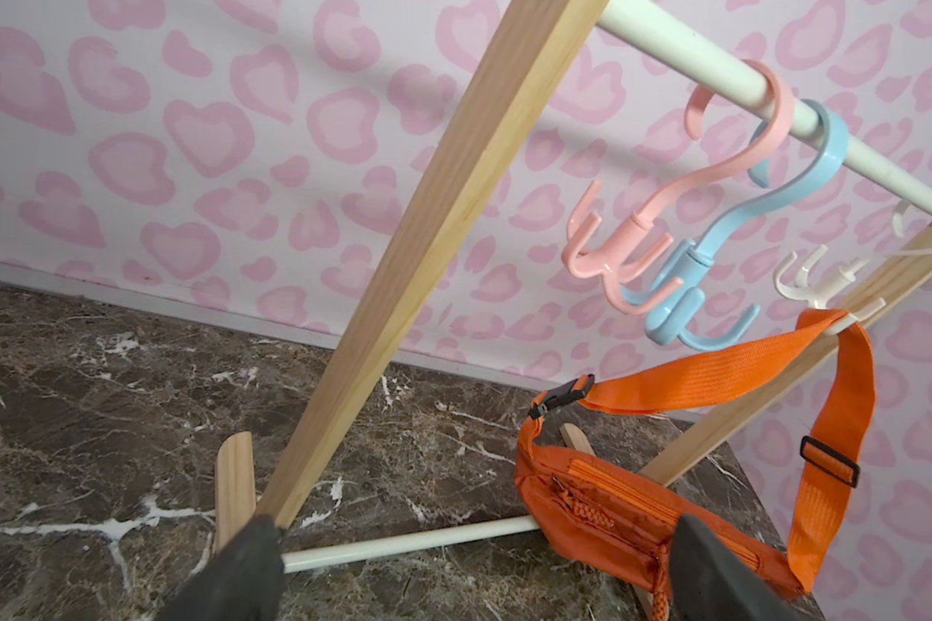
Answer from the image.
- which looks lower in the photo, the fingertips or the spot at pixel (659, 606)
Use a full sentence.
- The spot at pixel (659, 606) is lower in the photo.
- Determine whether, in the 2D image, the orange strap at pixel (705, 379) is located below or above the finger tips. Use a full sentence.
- In the 2D image, the orange strap at pixel (705, 379) is above the finger tips.
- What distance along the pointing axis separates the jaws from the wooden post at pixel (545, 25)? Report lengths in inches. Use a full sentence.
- The remaining forward travel before the fingers are even with the wooden post at pixel (545, 25) is 3.7 inches.
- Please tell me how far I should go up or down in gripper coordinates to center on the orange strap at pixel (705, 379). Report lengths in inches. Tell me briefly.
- It's 7.1 inches down.
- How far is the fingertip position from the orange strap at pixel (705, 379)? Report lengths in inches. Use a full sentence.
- The gap between the jaw tips and the orange strap at pixel (705, 379) is about 14.5 inches.
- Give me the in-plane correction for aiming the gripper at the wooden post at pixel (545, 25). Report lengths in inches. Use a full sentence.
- To line the gripper up with the wooden post at pixel (545, 25), it should move 0.8 inches to the right and 3.1 inches up.
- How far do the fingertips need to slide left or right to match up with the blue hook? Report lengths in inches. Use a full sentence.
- The left/right gap between the gripper fingers and the blue hook measures 4.6 inches to the right.
